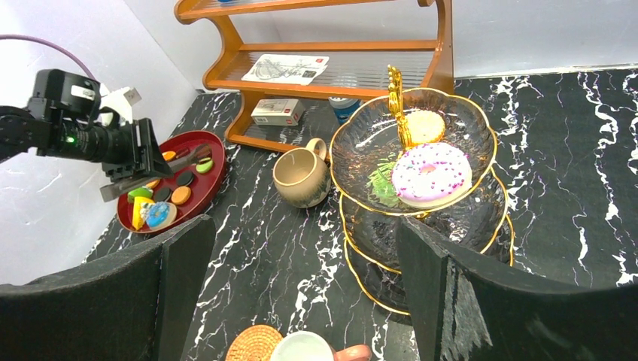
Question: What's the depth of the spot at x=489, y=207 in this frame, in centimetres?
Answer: 37.2 centimetres.

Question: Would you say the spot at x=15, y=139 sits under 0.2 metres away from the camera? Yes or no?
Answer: No.

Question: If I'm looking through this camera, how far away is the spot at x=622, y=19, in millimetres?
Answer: 531 millimetres.

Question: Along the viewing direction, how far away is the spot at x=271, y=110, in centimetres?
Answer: 75.8 centimetres.

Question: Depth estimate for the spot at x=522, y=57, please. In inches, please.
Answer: 24.9 inches.

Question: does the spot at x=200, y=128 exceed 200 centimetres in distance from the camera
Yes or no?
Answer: No.

